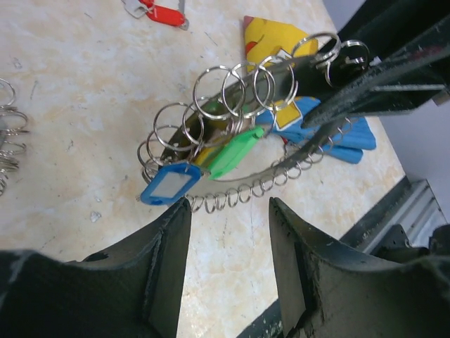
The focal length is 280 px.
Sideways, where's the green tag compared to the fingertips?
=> It's 6 mm right.
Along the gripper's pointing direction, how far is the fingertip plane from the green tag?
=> It's 14 mm.
